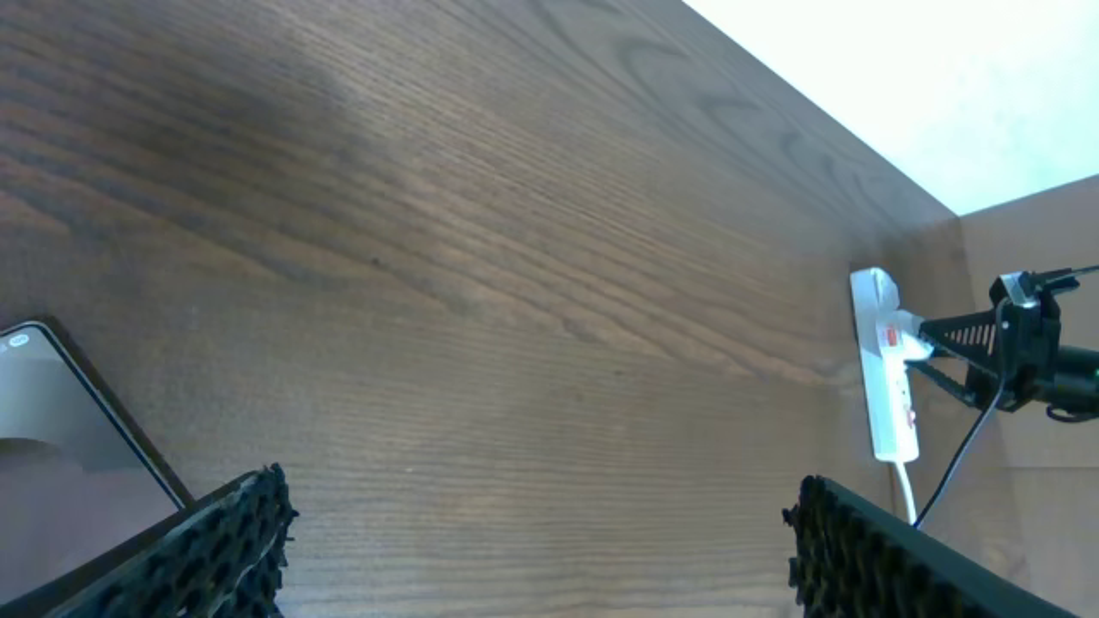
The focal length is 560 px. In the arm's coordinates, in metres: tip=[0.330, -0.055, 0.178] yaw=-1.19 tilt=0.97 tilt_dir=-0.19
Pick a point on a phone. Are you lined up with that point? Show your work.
Phone: pixel (90, 486)
Going straight down, the gripper lands at: (276, 493)
Offset right in the image ≈ -0.063 m
Offset up in the image ≈ 0.002 m
Image right, in the arm's axes = (cos(yaw), sin(yaw)) = (cos(-1.19), sin(-1.19)) = (0.372, -0.928)
Image up, in the arm's axes = (-sin(yaw), cos(yaw)) = (0.928, 0.372)
Move = offset right × image right + offset up × image up = -0.063 × (0.372, -0.928) + 0.002 × (0.928, 0.372) = (-0.022, 0.059) m
Target = tip + move = (0.330, -0.055) + (-0.022, 0.059) = (0.308, 0.004) m
Distance to move = √((-0.022)² + 0.059²) = 0.063 m
Lined up (within 0.02 m)? 0.063 ≥ 0.02, so no
